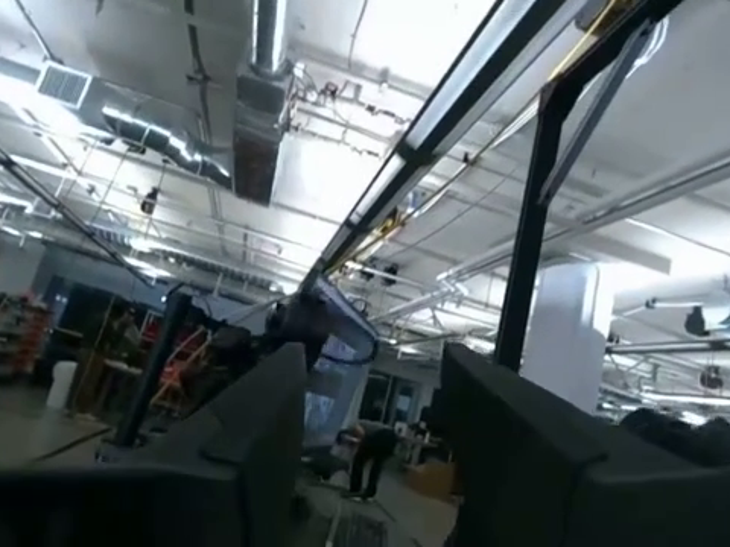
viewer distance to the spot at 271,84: 2.37 meters
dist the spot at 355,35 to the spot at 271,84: 0.46 meters
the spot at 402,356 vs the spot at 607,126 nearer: the spot at 607,126
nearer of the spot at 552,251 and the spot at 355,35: the spot at 355,35
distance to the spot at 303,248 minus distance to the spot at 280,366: 4.89 meters
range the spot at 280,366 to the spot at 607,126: 2.60 meters
